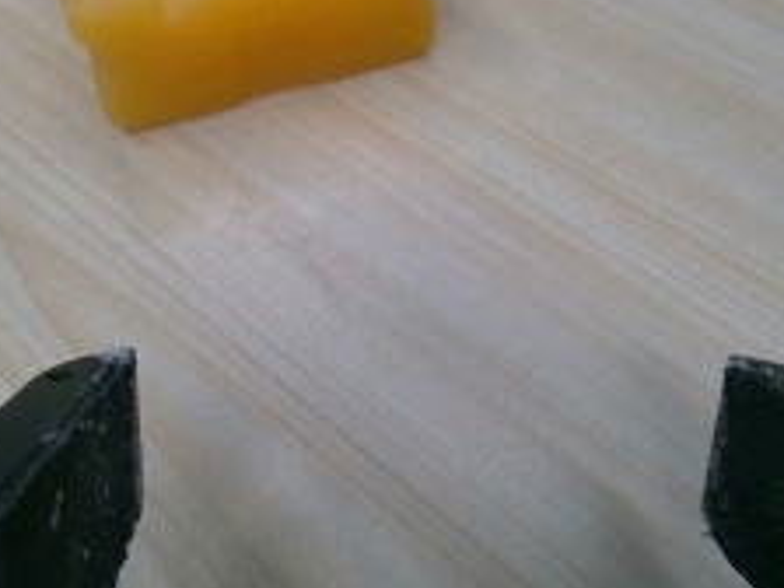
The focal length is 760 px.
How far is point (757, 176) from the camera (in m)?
0.14
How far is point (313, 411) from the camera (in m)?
0.13
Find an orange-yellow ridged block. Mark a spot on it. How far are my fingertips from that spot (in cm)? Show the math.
Where the fingertips would meet: pixel (408, 379), depth ≈ 11.2 cm
Orange-yellow ridged block: pixel (229, 8), depth ≈ 13.5 cm
Ahead = object depth - fingertip depth = 13.5 - 11.2 = 2.3 cm
Right of the fingertips ≈ -3.0 cm
Down from the fingertips ≈ -6.5 cm
Straight-line distance = √(ahead² + right² + down²) = √(2.3² + (-3.0)² + (-6.5)²) = 7.5 cm
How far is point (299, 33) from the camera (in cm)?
14.5
